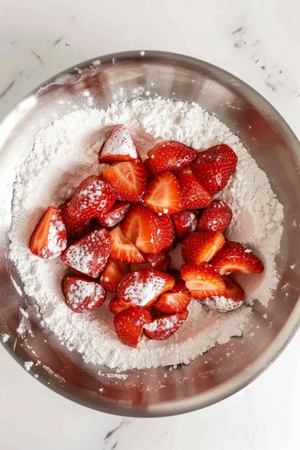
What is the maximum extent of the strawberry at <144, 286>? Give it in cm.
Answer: I'd say 3 cm.
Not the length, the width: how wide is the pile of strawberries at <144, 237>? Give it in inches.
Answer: 4 in or so.
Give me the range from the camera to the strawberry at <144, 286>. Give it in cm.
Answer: The depth is 32 cm.
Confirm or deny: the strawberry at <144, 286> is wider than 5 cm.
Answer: No.
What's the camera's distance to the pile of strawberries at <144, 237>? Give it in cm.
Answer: About 33 cm from the camera.
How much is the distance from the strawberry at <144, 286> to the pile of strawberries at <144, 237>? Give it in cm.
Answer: 3 cm or so.
